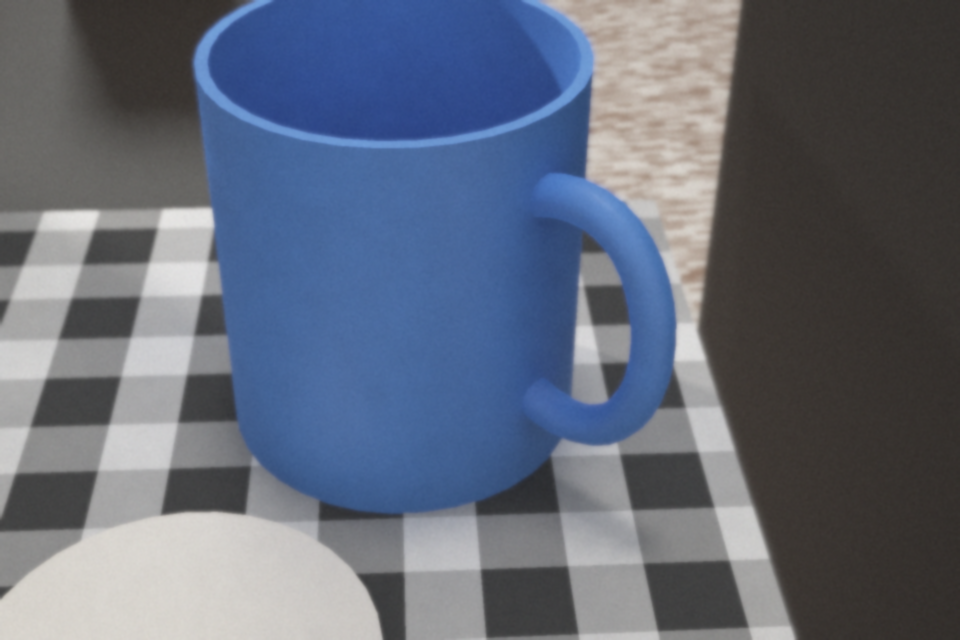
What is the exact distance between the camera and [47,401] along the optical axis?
0.365m

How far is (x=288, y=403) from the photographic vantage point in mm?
321

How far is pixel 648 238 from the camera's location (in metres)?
0.282

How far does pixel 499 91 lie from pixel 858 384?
56.8cm

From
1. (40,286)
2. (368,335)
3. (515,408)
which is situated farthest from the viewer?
(40,286)

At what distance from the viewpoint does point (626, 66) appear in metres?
2.342

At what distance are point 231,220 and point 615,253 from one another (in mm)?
87

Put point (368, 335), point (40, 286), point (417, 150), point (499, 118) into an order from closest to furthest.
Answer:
1. point (417, 150)
2. point (368, 335)
3. point (499, 118)
4. point (40, 286)

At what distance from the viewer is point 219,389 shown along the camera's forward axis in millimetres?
370

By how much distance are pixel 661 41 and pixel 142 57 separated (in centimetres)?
198.3

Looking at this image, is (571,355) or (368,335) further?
(571,355)

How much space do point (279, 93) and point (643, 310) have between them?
120 mm

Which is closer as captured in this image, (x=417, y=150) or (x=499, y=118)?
(x=417, y=150)

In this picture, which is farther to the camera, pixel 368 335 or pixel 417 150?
pixel 368 335

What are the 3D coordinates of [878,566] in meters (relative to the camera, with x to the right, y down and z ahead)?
(0.253, 0.157, 0.856)

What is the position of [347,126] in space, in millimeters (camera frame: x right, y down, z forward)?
(-36, -52, 364)

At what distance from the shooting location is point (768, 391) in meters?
1.020

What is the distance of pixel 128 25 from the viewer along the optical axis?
0.565 m

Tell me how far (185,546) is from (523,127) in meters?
0.127

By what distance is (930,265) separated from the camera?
2.464ft

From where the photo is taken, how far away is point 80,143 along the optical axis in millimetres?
483

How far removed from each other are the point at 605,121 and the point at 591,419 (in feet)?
6.241

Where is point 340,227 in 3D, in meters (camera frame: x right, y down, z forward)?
(-0.029, -0.020, 0.284)
